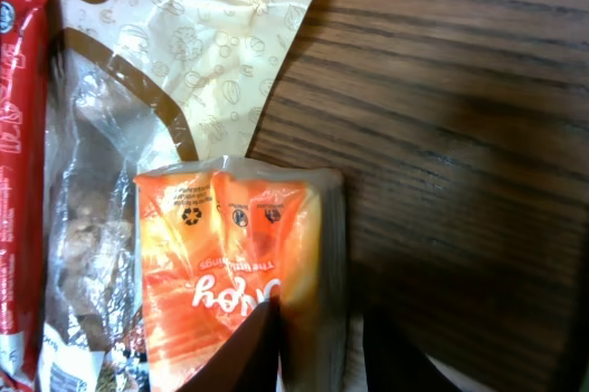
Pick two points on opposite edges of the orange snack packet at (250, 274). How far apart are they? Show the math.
Real size ≈ 5.7 cm
Edge pixels: (142, 274), (345, 274)
Size in the image = 345 - 142 = 203 px
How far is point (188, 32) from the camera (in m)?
0.087
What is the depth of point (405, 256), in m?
0.094
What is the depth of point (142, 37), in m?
0.087
